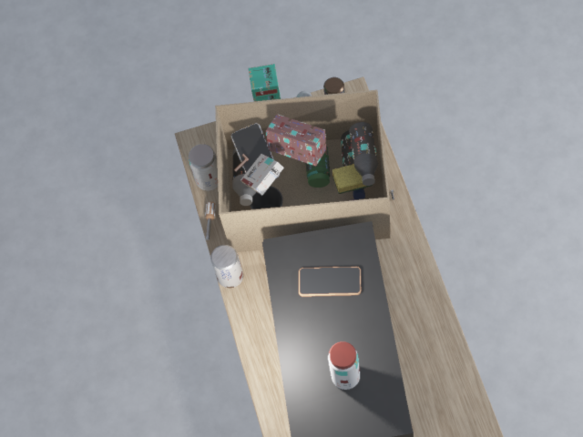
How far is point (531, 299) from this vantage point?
12.598ft

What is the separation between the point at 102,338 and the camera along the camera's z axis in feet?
12.82

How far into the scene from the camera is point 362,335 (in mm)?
2661

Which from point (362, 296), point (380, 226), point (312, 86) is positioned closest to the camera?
point (362, 296)

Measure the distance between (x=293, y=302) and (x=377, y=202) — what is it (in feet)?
1.01

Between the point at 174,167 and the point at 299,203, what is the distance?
4.090 feet

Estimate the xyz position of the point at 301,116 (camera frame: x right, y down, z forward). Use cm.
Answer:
(2.4, -25.7, 296.1)

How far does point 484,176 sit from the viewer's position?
13.283ft

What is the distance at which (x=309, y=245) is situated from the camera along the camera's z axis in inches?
109.02

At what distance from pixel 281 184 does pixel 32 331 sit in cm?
131.9

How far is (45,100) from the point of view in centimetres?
433.6

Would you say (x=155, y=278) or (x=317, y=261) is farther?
(x=155, y=278)

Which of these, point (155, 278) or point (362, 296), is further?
point (155, 278)

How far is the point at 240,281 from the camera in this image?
2.92 metres

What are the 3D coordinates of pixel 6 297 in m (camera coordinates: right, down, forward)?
(-0.966, 0.267, 4.002)

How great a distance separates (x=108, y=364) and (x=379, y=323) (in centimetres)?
145.7

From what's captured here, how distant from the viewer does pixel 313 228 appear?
2.86 metres

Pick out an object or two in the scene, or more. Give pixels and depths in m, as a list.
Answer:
- jar [343, 365]: 2.477 m
